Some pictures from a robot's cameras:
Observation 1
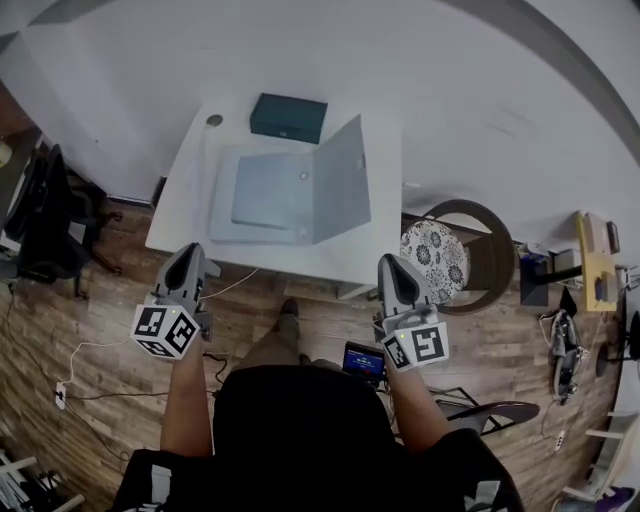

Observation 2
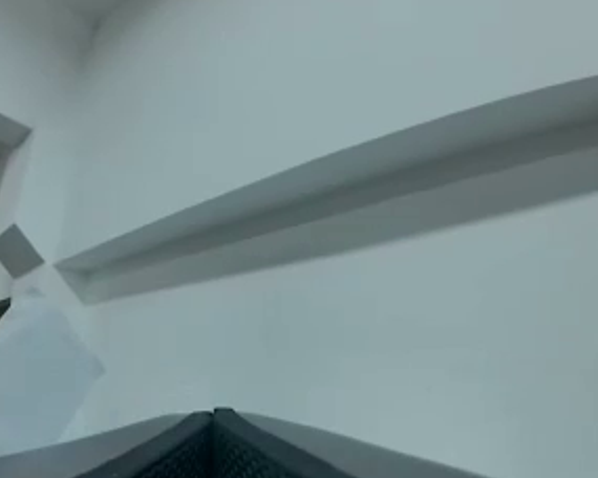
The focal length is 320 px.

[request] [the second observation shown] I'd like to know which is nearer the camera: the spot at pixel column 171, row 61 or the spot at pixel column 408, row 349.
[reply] The spot at pixel column 408, row 349 is closest.
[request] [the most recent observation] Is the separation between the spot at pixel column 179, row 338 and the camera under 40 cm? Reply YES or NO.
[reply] NO
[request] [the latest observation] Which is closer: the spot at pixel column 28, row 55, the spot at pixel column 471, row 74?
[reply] That's the spot at pixel column 471, row 74.
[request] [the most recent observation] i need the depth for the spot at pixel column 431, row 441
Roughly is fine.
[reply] The depth is 56 cm.
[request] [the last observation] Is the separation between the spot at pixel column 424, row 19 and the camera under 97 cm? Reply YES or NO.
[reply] YES
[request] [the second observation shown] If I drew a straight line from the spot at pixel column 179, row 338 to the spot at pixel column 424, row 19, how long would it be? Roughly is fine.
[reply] Best guess: 102 cm.
